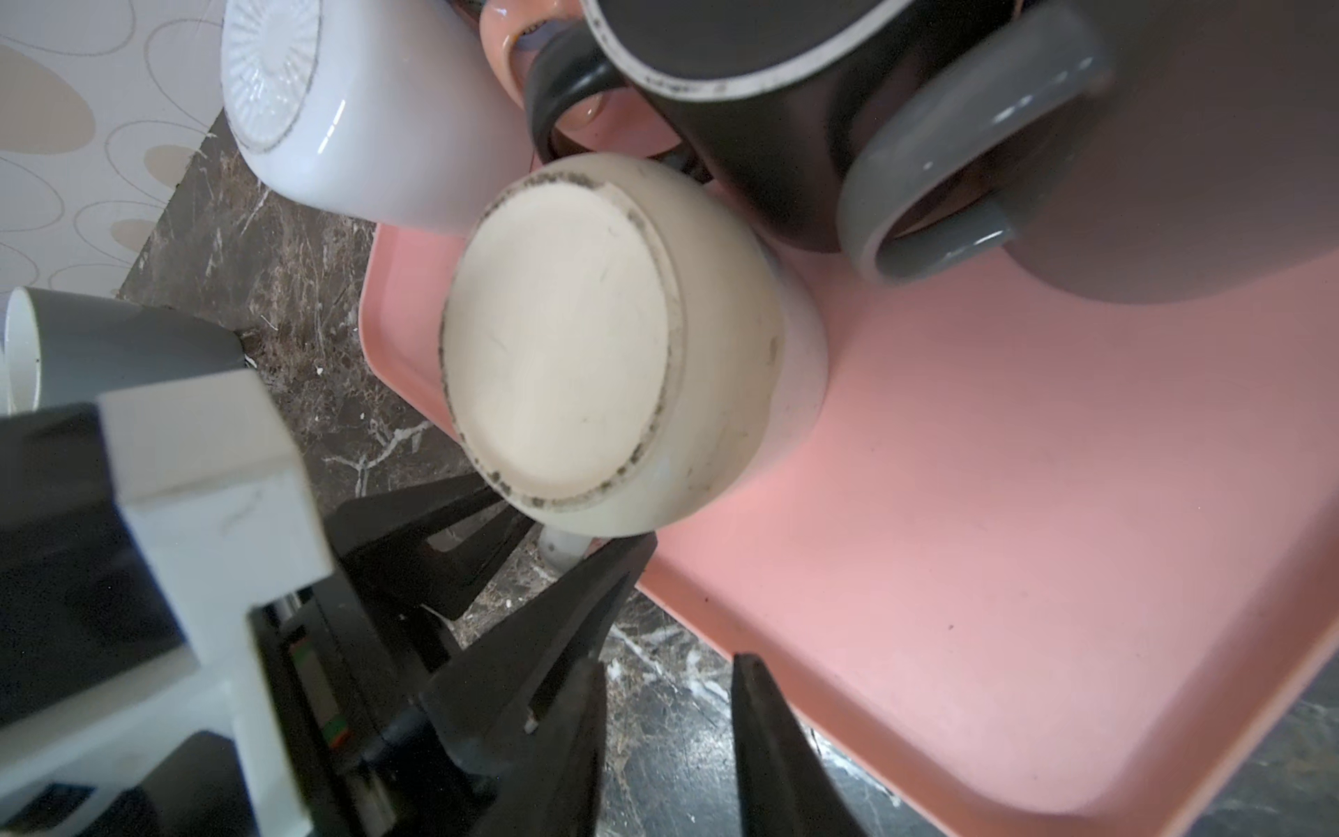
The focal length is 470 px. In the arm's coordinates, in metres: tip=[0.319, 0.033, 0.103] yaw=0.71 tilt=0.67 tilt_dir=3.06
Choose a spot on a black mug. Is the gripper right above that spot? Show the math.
Black mug: pixel (774, 82)
Where the gripper would land: (782, 556)
Offset right in the image ≈ 0.025 m
Offset up in the image ≈ 0.100 m
Image right, in the arm's axes = (cos(yaw), sin(yaw)) = (cos(0.71), sin(0.71)) = (0.758, 0.652)
Image up, in the arm's axes = (-sin(yaw), cos(yaw)) = (-0.652, 0.758)
Move = offset right · image right + offset up · image up = 0.025 · (0.758, 0.652) + 0.100 · (-0.652, 0.758) = (-0.046, 0.092) m
New position = tip + move = (0.319, 0.033) + (-0.046, 0.092) = (0.273, 0.125) m
Distance to move = √((-0.046)² + 0.092²) = 0.103 m
Lined up (within 0.02 m)? 0.103 ≥ 0.02, so no
